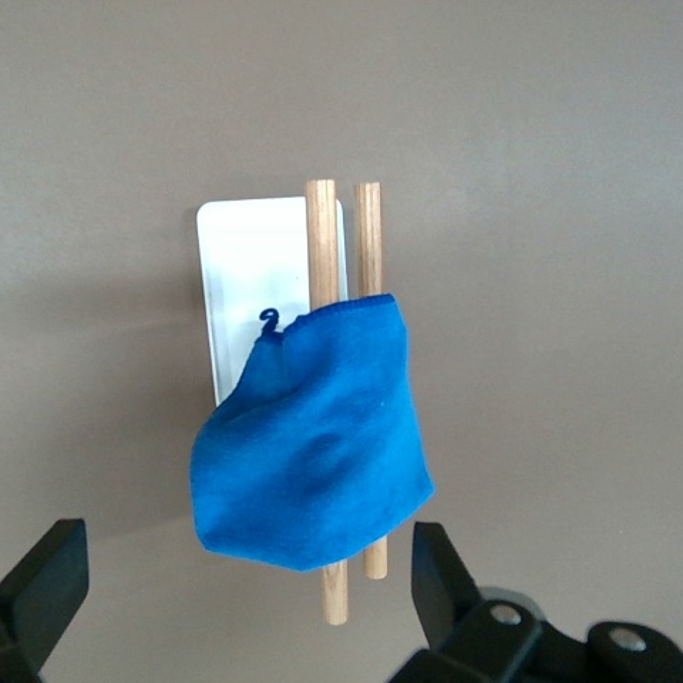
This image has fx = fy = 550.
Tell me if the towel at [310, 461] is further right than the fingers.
yes

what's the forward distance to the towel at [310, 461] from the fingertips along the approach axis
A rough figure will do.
11 cm from the fingertips.

